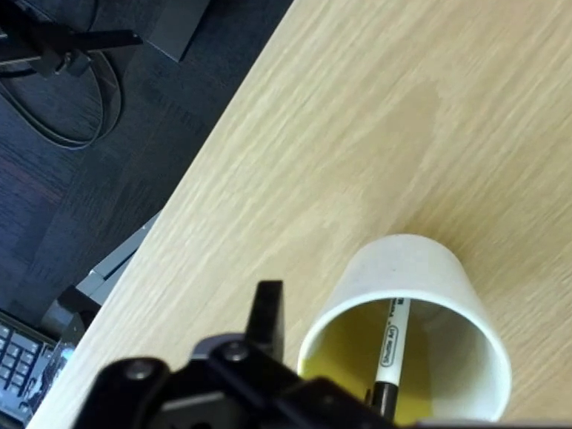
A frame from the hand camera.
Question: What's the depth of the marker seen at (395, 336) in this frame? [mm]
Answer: 283 millimetres, roughly.

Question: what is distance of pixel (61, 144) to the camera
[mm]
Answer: About 1221 millimetres from the camera.

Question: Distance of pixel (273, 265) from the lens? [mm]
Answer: 356 millimetres, roughly.

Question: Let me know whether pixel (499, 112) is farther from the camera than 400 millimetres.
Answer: no

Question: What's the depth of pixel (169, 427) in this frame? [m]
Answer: The depth is 0.109 metres.

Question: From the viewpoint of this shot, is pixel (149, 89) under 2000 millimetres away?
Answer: yes

